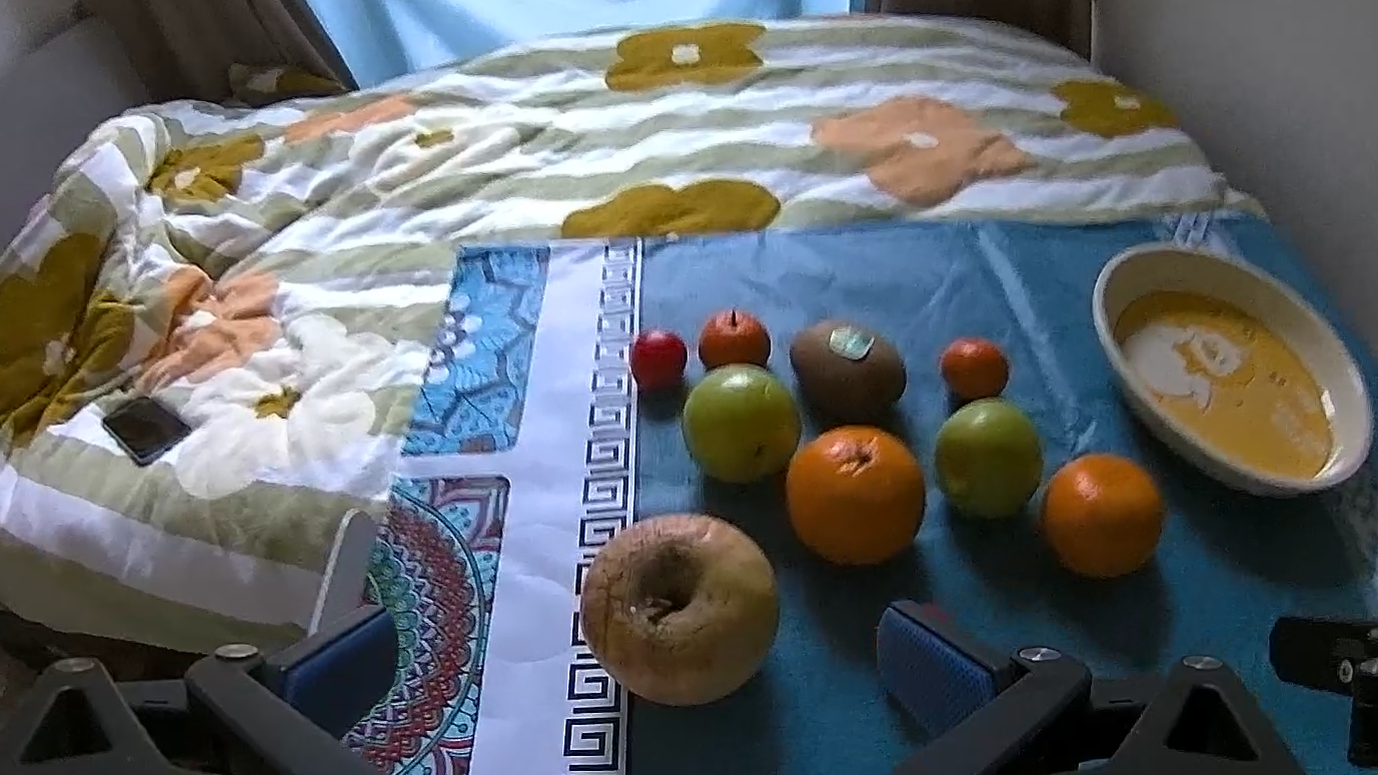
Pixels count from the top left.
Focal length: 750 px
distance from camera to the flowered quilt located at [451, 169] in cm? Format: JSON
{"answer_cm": 101.5}
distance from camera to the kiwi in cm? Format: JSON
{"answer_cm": 35.5}
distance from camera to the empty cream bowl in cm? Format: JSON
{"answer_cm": 38.0}
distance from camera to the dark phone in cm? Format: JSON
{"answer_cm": 74.4}
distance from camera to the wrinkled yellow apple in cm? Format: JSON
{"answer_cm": 26.3}
